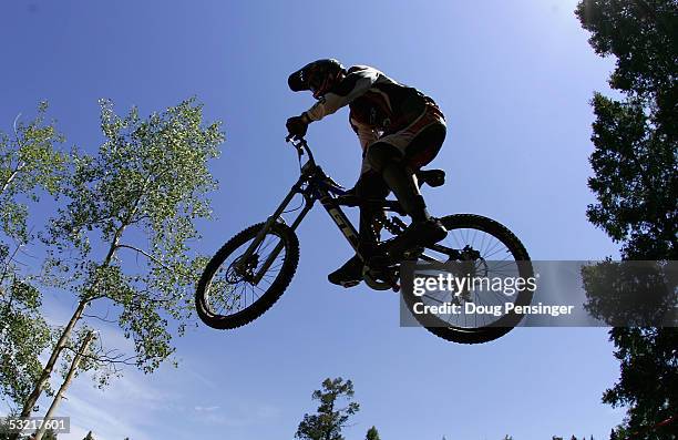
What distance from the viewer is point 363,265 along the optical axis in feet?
15.7

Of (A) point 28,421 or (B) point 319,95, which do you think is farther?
(A) point 28,421

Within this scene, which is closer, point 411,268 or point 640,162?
point 411,268

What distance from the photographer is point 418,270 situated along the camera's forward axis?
191 inches

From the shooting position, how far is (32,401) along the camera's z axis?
1580 centimetres

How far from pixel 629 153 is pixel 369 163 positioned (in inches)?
533

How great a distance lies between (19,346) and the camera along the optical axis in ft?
55.2

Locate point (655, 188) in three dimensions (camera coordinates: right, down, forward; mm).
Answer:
(8993, -882, 14406)

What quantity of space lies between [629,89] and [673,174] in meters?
3.27

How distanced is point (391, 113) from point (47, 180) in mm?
18682

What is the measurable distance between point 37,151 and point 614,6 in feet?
70.7

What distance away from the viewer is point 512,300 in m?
4.84

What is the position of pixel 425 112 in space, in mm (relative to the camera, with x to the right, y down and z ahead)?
(833, -1030, 4855)

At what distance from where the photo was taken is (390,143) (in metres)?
4.75

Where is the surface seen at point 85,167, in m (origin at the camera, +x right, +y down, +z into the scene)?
(-9.41, -1.93, 18.83)

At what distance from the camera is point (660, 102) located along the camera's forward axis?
14.5 metres

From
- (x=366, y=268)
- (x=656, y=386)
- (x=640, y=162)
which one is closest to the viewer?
(x=366, y=268)

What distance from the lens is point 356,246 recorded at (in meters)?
5.06

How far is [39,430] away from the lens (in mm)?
15148

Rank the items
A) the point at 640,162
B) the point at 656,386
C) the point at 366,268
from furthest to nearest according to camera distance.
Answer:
the point at 640,162 > the point at 656,386 > the point at 366,268

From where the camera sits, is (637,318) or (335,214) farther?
(637,318)

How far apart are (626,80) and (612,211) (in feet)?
14.1

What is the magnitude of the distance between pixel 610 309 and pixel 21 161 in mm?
21358
